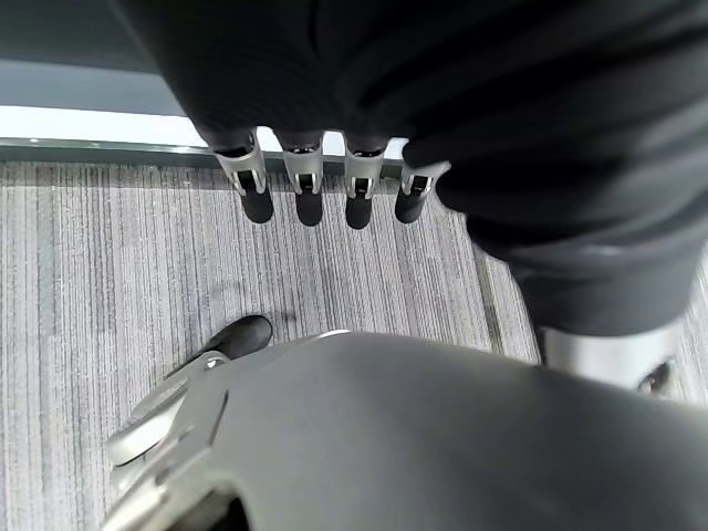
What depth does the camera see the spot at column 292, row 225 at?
around 660 mm

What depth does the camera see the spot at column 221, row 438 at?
around 110 mm

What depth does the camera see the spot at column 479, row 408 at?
around 79 mm

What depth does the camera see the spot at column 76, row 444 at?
around 491 mm

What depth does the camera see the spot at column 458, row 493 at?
around 62 mm

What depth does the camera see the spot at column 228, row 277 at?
around 602 mm

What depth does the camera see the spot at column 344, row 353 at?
around 117 mm

